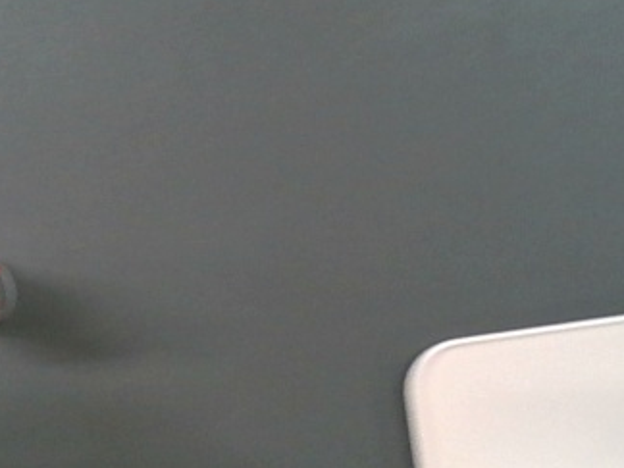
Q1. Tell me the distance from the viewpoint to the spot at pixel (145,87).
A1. Around 48.7 cm.

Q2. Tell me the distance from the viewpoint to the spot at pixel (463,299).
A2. Around 51.6 cm.

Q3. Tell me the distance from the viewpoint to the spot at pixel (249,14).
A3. Around 48.7 cm.

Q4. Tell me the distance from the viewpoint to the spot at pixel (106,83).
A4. Around 48.5 cm.

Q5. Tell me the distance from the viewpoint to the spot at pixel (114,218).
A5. Around 49.5 cm.

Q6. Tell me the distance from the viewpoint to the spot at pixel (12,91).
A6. Around 48.2 cm.

